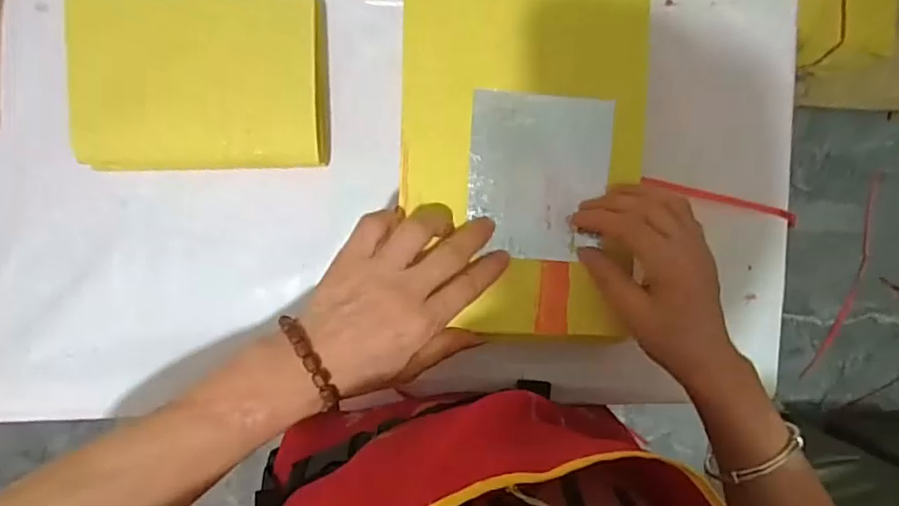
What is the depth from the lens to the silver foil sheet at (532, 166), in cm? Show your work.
Opposite edges: (541, 94), (541, 260)
Actual size parallel to the image plane ≈ 10.7 cm
Size in pixels = 260 - 94 = 166 px
Focal length ≈ 580 px
Distance = focal length * actual size / size in pixels = 580 * 10.7 / 166 = 37.4 cm
